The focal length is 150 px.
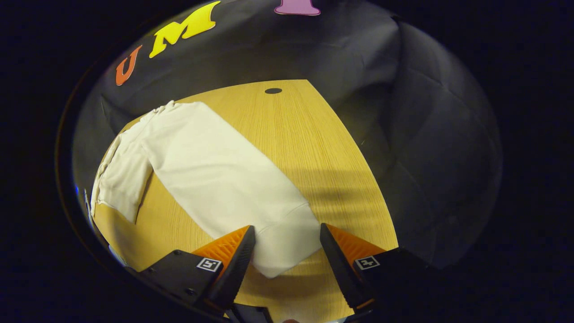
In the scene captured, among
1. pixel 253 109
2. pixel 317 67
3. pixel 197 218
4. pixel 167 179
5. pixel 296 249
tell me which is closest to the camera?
pixel 296 249

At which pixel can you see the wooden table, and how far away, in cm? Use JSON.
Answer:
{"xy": [314, 152], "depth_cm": 21.6}

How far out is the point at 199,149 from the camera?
0.735 feet

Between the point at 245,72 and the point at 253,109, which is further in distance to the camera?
the point at 245,72

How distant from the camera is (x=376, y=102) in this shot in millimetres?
458

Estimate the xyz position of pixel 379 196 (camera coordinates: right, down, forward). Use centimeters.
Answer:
(12.5, 4.8, 16.2)

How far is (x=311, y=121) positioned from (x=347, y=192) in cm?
17.4

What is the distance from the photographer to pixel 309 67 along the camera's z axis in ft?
1.373

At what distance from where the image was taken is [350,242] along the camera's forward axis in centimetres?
9.5

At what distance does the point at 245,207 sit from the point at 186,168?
134mm

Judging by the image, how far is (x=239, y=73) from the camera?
420mm

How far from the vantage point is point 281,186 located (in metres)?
0.175

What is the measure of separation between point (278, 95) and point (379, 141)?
462 mm

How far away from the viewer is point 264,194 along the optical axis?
16.9cm

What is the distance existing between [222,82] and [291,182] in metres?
0.552

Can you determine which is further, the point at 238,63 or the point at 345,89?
the point at 345,89

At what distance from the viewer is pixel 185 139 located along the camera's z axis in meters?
0.243

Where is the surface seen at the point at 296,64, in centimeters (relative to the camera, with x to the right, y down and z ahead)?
(3.3, -42.7, 40.8)
